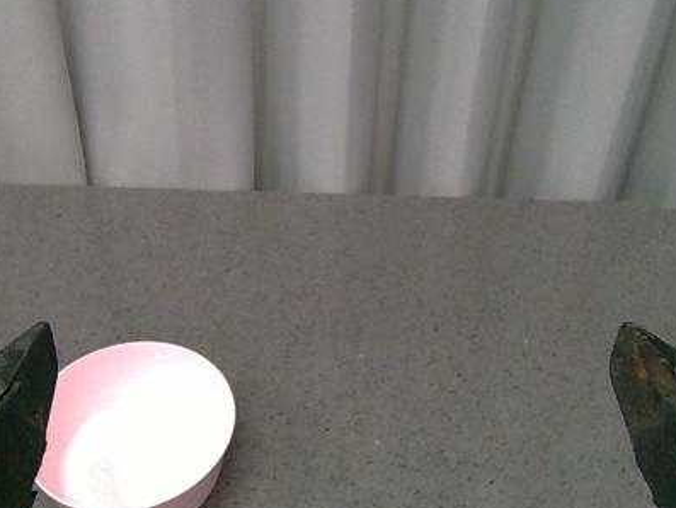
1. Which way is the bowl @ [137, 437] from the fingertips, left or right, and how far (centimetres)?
Probably 9.2 cm left.
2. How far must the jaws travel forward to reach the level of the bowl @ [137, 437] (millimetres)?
Approximately 224 mm.
